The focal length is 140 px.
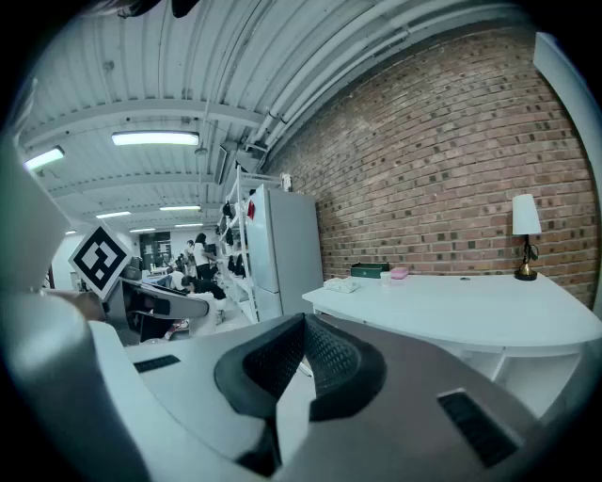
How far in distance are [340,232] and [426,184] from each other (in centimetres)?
77.6

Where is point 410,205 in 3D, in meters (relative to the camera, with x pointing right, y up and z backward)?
(0.710, 0.235, -0.798)

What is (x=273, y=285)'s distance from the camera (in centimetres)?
106.8

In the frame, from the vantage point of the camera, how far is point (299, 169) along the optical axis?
167.9 cm

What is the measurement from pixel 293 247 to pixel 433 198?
1.080 meters

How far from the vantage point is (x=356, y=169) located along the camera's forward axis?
1.092 m

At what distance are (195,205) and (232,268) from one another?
130.81 inches

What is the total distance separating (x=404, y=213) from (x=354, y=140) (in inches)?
30.45

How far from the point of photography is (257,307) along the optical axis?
4.696 feet

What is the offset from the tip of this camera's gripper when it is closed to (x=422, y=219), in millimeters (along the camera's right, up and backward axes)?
(768, 188, -638)

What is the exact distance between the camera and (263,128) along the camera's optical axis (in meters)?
1.501

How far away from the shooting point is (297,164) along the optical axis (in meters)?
1.697

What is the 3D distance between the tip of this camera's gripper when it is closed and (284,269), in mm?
1051

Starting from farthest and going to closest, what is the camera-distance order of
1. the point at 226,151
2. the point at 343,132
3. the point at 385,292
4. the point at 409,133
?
the point at 226,151 → the point at 343,132 → the point at 409,133 → the point at 385,292

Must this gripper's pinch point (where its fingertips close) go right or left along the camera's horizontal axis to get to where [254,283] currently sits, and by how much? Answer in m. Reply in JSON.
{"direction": "left", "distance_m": 0.506}

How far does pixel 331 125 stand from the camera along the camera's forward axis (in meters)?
1.225

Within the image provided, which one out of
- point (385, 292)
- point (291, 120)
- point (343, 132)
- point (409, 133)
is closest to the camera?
point (385, 292)

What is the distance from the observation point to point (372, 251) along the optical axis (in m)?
1.049

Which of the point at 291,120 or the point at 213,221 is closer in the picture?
the point at 291,120

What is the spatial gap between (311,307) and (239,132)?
2.783 metres

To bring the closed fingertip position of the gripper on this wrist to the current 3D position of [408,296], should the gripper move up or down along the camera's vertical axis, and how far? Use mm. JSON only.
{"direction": "down", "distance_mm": 198}

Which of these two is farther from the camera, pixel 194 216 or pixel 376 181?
pixel 194 216

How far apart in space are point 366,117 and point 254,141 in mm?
1603

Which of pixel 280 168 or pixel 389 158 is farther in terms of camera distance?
pixel 280 168

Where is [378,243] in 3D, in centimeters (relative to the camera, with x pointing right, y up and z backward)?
(56.8, -1.8, -100.2)

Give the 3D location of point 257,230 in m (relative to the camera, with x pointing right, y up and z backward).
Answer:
(-0.403, 0.094, -1.194)

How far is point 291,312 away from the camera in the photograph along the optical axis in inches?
44.84
